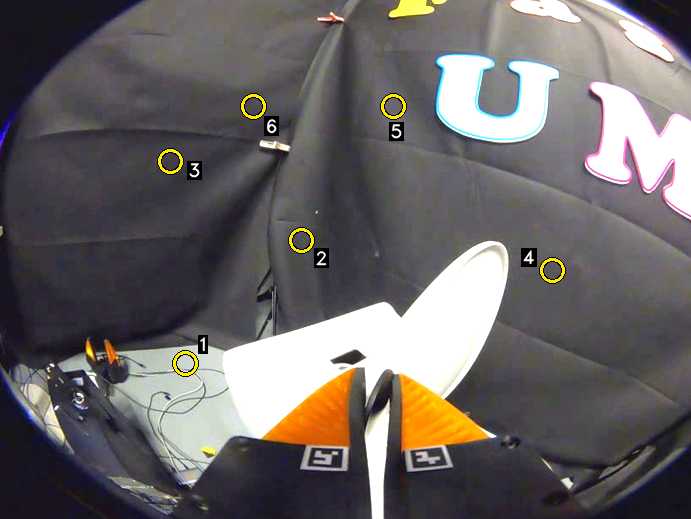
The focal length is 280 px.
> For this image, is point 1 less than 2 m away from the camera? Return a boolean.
True
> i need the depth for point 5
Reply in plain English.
Relative to the camera, point 5 sits at a depth of 0.740 m.
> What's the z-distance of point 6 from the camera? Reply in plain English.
In camera coordinates, point 6 has a depth of 0.776 m.
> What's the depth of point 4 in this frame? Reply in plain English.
The camera sees point 4 at a depth of 0.500 m.
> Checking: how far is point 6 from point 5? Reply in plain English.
The distance separating point 6 and point 5 is roughly 0.472 m.
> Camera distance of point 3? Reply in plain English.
The range from the camera to point 3 is 0.697 m.
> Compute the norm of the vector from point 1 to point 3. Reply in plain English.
Going straight from point 1 to point 3 covers 0.923 m.
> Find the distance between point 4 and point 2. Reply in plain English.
The 3D distance between point 4 and point 2 comes to 0.881 m.
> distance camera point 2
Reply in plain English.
The camera sees point 2 at a depth of 1.091 m.
